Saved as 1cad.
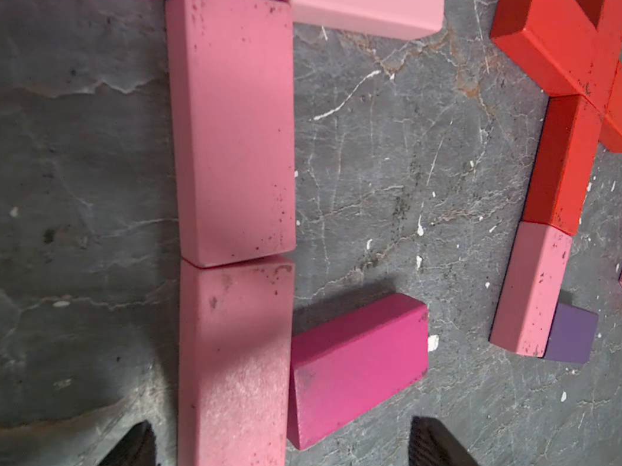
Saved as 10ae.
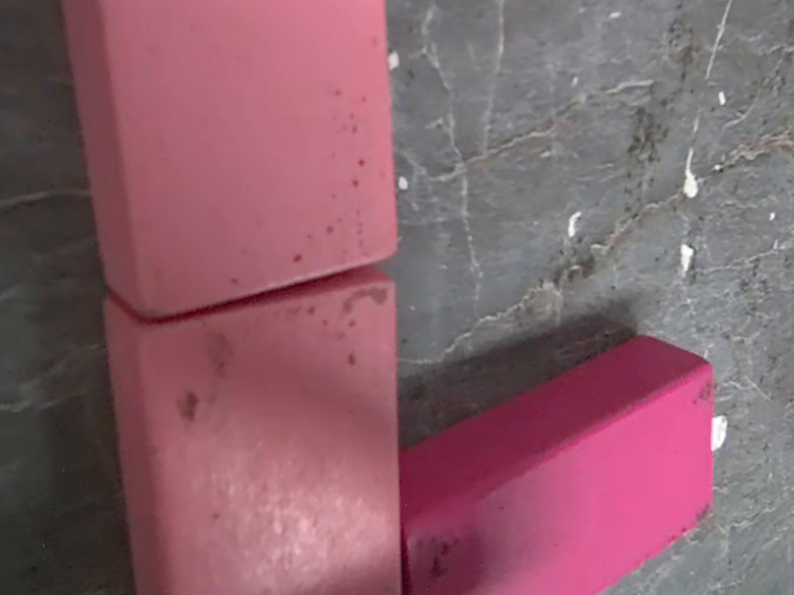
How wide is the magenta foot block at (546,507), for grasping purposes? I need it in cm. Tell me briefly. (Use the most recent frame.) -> 3.3 cm, roughly.
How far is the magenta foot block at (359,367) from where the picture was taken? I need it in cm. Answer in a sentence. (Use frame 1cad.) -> It's roughly 13.2 cm from the lens.
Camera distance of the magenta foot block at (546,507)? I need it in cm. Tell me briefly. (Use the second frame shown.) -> Looks like 10.9 cm.
